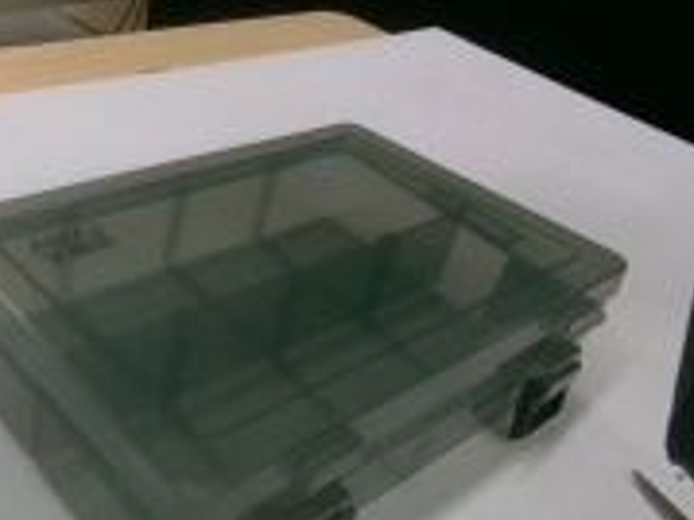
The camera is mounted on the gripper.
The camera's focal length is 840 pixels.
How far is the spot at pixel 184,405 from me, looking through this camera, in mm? 225 mm.
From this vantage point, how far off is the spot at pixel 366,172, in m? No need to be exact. 0.37 m.
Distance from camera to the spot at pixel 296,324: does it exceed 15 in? No.
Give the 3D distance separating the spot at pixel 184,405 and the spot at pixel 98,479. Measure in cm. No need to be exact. 3 cm.
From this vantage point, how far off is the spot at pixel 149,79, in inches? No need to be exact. 19 in.
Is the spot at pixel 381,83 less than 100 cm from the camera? Yes.
